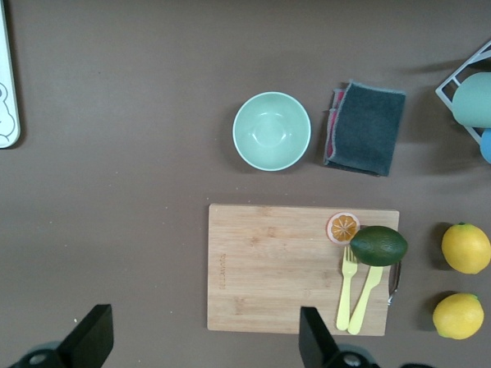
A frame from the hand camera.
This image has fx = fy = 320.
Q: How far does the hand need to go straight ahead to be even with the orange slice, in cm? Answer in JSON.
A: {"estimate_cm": 38.0}
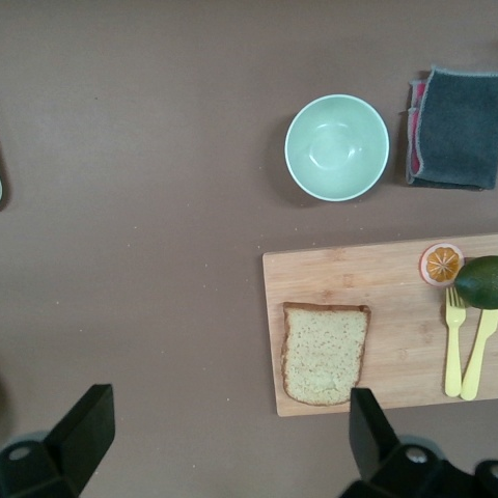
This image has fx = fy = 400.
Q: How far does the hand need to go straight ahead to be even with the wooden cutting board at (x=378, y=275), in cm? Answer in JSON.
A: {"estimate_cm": 36.8}
